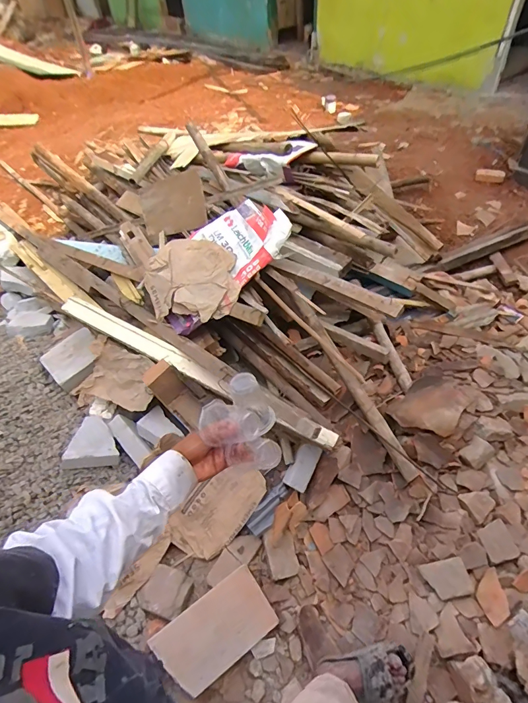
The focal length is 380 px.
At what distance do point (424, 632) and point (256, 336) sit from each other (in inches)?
47.46

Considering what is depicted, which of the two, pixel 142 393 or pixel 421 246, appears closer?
pixel 142 393

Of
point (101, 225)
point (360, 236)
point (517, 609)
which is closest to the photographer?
point (517, 609)

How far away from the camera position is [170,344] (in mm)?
1581

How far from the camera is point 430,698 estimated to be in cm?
112.7

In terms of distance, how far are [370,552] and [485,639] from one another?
15.46 inches

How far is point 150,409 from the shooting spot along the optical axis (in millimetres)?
1619

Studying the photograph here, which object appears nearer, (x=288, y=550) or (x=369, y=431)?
(x=288, y=550)

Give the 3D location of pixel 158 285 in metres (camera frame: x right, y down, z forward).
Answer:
(-0.452, -0.280, 1.624)

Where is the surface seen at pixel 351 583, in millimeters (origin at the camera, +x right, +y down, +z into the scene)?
(301, 802, 1313)

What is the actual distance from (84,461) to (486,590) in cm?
150.7

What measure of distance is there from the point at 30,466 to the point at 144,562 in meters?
0.591

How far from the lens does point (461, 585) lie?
123.8cm

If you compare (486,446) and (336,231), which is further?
(336,231)

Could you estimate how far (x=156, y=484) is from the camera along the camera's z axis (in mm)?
568

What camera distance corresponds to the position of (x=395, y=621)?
4.040 feet

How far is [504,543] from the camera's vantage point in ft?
4.313

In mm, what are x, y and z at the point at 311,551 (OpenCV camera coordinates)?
(172, 731, 1391)

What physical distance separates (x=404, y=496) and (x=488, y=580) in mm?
345

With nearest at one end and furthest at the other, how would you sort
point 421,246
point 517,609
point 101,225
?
point 517,609 → point 421,246 → point 101,225

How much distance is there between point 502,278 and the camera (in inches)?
79.41

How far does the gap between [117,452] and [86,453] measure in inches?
4.48

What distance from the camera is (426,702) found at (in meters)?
1.112
